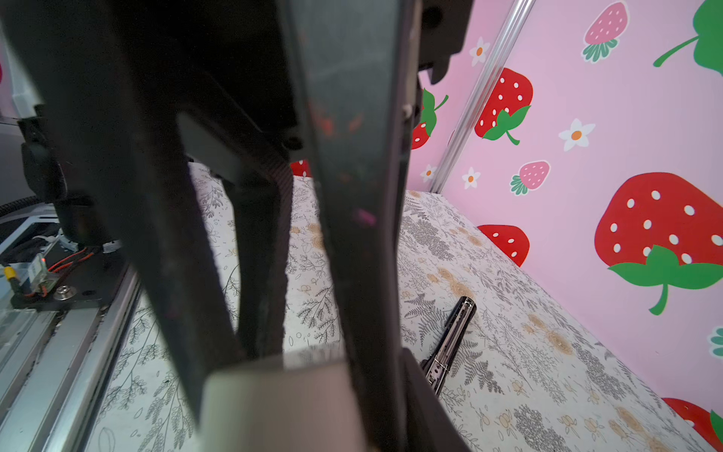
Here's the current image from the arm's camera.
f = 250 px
### The surface at (125, 309) is less than 70 centimetres from camera, true? Return a boolean.
True

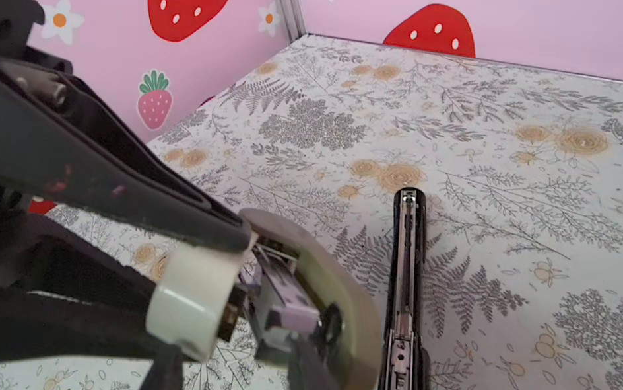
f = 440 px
### The surface at (107, 329) is less than 23 centimetres from camera, true? Return a boolean.
True

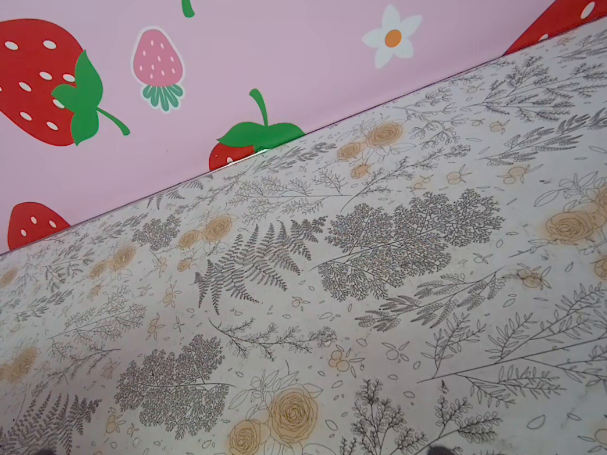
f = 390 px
### The surface at (588, 292) is less than 70 centimetres from camera, true? Return a boolean.
True

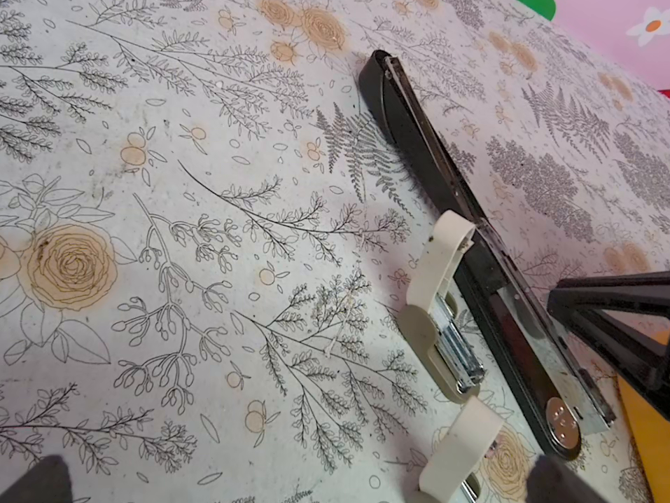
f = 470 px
### The surface at (652, 90) is less than 30 centimetres from camera, true? Return a boolean.
False

